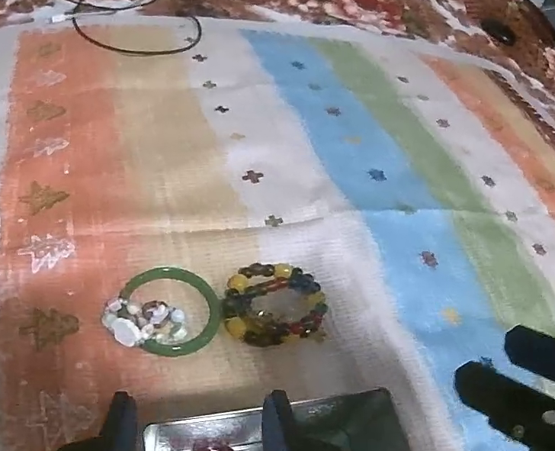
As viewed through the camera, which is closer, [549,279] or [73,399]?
[73,399]

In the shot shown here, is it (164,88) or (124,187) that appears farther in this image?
(164,88)

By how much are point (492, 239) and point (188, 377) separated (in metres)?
0.367

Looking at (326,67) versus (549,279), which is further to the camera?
(326,67)

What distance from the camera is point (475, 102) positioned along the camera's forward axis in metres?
0.740

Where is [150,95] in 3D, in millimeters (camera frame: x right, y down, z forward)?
(-137, -150, 502)

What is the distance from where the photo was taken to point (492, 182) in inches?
22.62

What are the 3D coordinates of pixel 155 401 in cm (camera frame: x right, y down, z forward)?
(-7.6, 11.1, 27.4)

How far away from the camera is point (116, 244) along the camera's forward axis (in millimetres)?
350

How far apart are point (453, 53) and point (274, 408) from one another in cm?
95.0

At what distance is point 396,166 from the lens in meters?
0.521

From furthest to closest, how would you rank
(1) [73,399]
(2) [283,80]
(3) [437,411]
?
(2) [283,80] → (3) [437,411] → (1) [73,399]

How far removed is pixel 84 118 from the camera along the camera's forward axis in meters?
0.448

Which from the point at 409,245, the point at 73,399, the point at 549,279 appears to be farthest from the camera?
the point at 549,279

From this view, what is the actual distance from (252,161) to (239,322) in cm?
18.5

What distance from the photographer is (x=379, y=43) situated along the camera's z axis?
789mm

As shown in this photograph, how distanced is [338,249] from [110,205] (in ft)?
0.651

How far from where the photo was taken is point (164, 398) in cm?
27.7

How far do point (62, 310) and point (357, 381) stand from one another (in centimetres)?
21.7

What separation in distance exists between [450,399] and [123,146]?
366 millimetres

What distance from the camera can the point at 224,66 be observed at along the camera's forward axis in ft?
1.923

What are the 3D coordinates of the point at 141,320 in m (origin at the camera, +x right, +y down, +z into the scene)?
(-0.093, 0.065, 0.309)

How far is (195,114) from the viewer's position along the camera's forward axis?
0.495 meters
